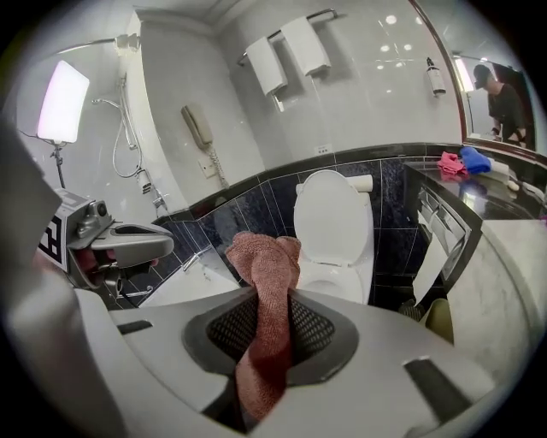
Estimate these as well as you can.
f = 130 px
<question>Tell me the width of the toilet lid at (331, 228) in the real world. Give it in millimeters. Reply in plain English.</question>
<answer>Width-wise, the toilet lid at (331, 228) comes in at 331 millimeters.</answer>
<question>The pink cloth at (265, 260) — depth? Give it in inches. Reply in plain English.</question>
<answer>The pink cloth at (265, 260) is at a depth of 4.1 inches.</answer>
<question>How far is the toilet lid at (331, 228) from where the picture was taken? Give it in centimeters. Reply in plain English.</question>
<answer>The toilet lid at (331, 228) sits 57.4 centimeters from the camera.</answer>
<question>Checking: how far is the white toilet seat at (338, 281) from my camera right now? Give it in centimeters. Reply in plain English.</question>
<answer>The z-distance from the camera to the white toilet seat at (338, 281) is 52.9 centimeters.</answer>
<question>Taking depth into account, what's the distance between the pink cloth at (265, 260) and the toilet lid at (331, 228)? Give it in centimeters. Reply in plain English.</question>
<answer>As the crow flies, the pink cloth at (265, 260) to the toilet lid at (331, 228) is 54.3 centimeters.</answer>
